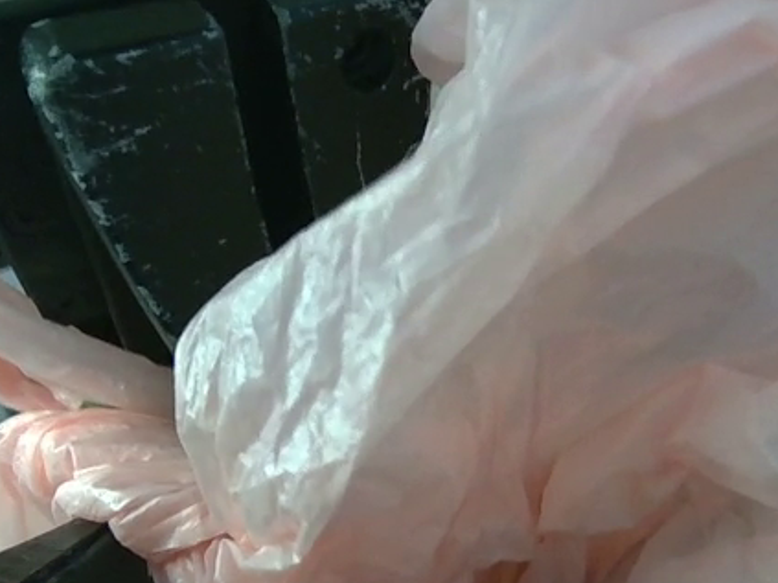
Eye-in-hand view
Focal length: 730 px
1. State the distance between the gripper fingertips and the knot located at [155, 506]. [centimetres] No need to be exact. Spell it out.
Five centimetres.
